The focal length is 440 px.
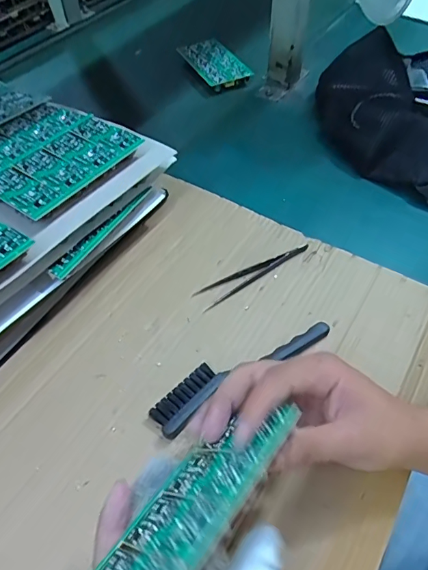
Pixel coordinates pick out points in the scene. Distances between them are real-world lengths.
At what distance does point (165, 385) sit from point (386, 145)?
1.250 feet

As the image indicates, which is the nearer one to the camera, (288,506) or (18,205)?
(288,506)

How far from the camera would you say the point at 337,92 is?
0.56m

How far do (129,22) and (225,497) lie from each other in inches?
32.00

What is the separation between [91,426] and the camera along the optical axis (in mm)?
351

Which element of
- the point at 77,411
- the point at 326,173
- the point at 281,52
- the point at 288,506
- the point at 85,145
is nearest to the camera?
the point at 288,506

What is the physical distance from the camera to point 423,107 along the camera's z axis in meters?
0.54

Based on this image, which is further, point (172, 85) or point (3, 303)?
point (172, 85)

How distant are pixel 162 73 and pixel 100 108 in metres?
0.12

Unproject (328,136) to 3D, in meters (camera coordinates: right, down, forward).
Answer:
(0.146, -0.190, 0.563)

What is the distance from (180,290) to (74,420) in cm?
15.0

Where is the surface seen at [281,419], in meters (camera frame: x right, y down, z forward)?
(0.040, 0.079, 0.259)

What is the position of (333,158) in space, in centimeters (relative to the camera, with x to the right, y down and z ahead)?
(14.9, -15.9, 55.0)

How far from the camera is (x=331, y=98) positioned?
566 millimetres

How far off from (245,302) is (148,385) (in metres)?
0.12

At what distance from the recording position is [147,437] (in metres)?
0.34

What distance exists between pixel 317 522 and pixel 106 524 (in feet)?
0.49

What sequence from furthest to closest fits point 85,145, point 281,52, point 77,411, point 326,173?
1. point 281,52
2. point 326,173
3. point 85,145
4. point 77,411

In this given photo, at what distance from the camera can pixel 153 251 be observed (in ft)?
1.50

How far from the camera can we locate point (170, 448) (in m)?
0.34

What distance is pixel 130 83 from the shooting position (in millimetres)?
691

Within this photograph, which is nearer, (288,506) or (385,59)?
(288,506)

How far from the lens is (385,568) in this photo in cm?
44.8
